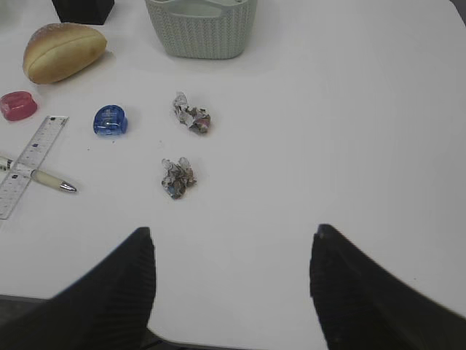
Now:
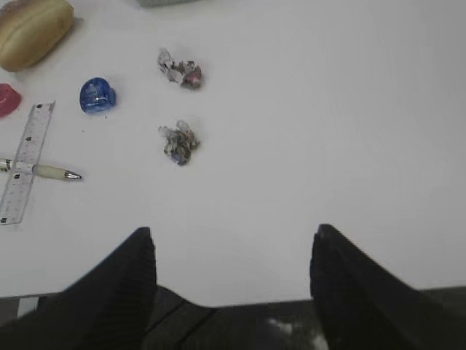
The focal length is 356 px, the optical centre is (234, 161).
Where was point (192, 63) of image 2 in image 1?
[204, 111]
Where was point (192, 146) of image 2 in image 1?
[189, 183]
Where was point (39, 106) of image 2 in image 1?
[53, 118]
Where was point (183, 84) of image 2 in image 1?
[191, 127]
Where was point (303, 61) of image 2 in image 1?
[303, 130]
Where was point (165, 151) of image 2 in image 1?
[163, 182]
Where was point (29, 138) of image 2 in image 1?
[35, 145]
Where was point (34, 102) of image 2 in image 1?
[49, 114]
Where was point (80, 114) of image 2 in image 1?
[90, 134]
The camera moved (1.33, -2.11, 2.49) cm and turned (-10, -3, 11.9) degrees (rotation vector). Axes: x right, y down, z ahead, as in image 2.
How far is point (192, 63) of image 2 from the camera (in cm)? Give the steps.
Same point in image 1: (204, 111)
Lens distortion: small
Corrected for the turn = (204, 111) rotated by (10, 3, -11.9) degrees = (205, 52)
Parallax in x = 205 − 192 = 13 px
Pixels from centre = 205 − 234 = -29 px
Depth = (focal length × move right − pixels from centre × move ahead) / parallax = (356 × 1.33 − (-29) × 2.49) / 13 = (473.48 − (-72.21)) / 13 = 545.69 / 13 = 42.0 cm
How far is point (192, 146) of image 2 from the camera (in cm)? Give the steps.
Same point in image 1: (189, 183)
Lens distortion: small
Corrected for the turn = (189, 183) rotated by (10, 3, -11.9) degrees = (207, 128)
Parallax in y = 128 − 146 = -18 px
Pixels from centre = 128 − 161 = -33 px
Depth = (focal length × move down − pixels from centre × move ahead) / parallax = (356 × (-2.11) − (-33) × 2.49) / (-18) = (-751.16 − (-82.17)) / (-18) = -668.99 / (-18) = 37.2 cm
